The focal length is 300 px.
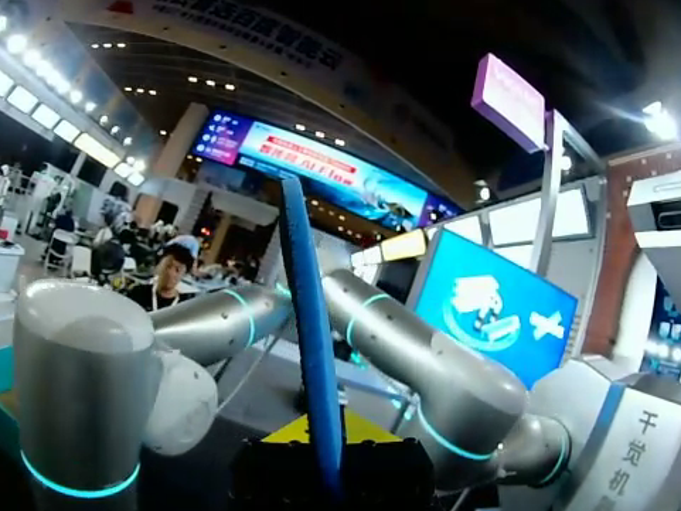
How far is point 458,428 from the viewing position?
0.27 metres

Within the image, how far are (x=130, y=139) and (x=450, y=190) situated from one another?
23.768 ft

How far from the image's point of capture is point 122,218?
493.8 cm

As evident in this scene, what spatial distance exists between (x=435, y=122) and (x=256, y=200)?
167.55 inches

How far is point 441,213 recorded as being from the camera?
6.71m

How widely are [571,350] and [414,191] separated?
5.37 m

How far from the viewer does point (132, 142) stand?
5.47 metres

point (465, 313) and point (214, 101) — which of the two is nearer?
point (465, 313)

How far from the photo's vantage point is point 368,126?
516.9cm

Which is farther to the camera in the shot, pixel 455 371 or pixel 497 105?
pixel 497 105

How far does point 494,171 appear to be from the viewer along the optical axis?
487.0 centimetres

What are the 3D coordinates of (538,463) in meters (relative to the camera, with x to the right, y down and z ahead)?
(0.304, 0.296, 0.292)

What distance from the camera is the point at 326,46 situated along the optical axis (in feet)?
15.82

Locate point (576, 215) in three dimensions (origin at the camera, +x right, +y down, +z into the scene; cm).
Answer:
(230.7, -48.1, 225.7)

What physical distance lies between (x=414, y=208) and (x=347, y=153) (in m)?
2.00

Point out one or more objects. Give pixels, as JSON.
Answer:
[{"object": "insole", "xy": [310, 333]}]

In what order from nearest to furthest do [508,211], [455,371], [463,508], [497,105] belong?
1. [455,371]
2. [463,508]
3. [497,105]
4. [508,211]

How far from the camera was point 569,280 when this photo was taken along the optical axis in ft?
7.49
